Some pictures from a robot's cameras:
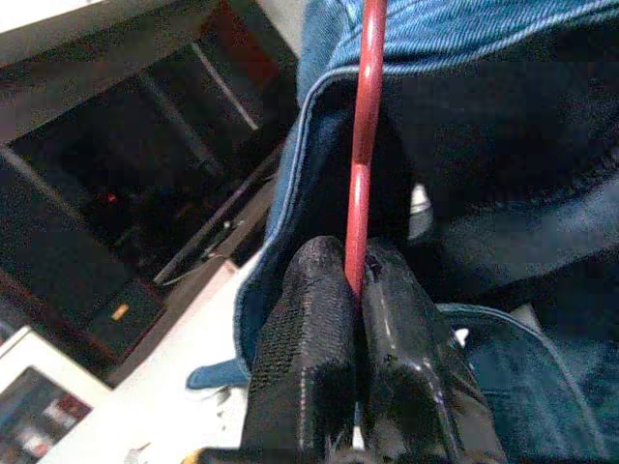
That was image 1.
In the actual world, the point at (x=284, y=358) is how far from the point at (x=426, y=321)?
2.3 cm
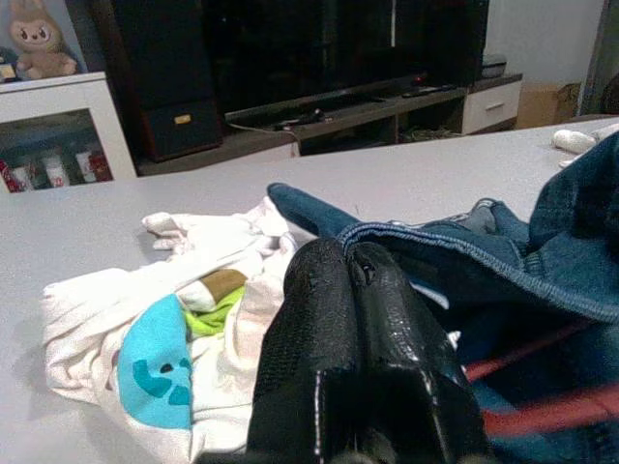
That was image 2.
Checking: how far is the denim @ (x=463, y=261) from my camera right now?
9.8 cm
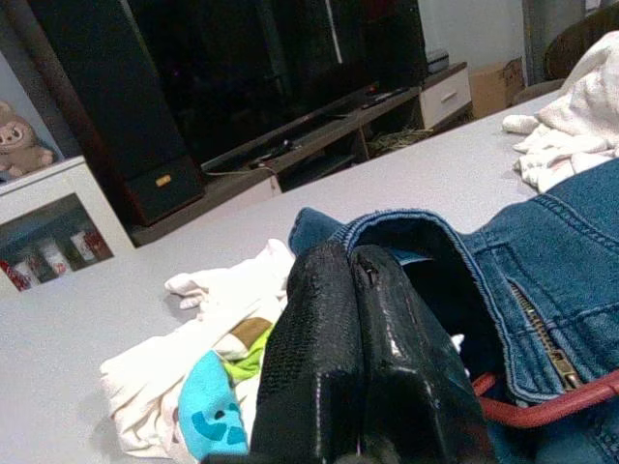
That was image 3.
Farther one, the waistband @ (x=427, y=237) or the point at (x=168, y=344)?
The point at (x=168, y=344)
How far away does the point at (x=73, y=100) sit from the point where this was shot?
108.1 cm
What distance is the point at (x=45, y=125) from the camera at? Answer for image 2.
96.5 cm
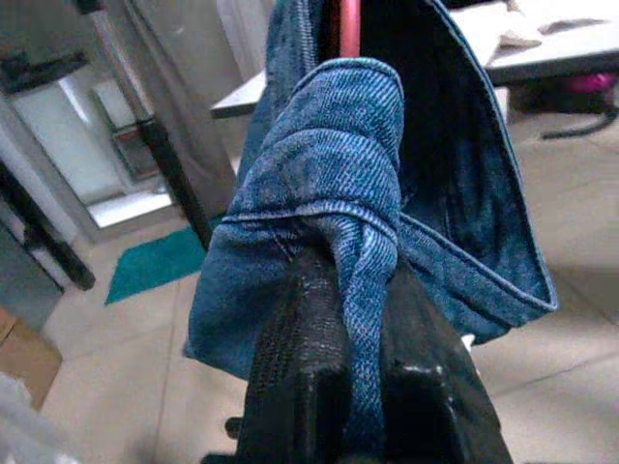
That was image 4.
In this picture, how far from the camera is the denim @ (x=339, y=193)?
7.4 cm
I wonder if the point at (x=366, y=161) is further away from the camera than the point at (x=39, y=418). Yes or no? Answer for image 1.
No
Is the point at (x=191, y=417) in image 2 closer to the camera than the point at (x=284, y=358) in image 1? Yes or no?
No
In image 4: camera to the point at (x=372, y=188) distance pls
7.4 cm
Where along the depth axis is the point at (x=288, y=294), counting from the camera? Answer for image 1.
7.0 cm
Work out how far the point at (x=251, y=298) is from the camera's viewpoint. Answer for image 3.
36.4 cm
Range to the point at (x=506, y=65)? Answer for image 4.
39.5 cm
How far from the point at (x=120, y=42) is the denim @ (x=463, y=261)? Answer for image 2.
120.2 cm
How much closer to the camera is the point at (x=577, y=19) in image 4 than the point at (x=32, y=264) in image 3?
59.7 cm
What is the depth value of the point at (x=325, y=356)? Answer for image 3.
6.0 cm
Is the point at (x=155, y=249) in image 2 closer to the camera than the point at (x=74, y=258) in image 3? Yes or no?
Yes
